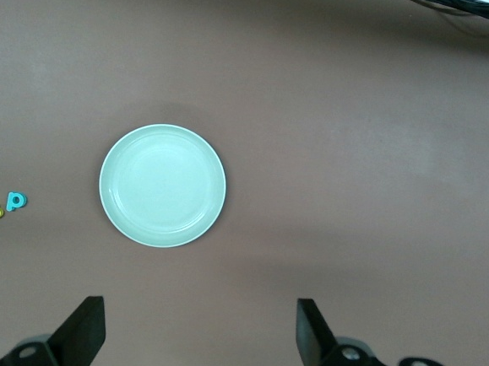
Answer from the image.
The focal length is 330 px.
<question>More than 8.1 centimeters wide: is that true of the green plate?</question>
<answer>Yes.</answer>
<question>Say the depth of the green plate. Answer in a sentence.</question>
<answer>The camera is 54.0 centimeters from the green plate.</answer>
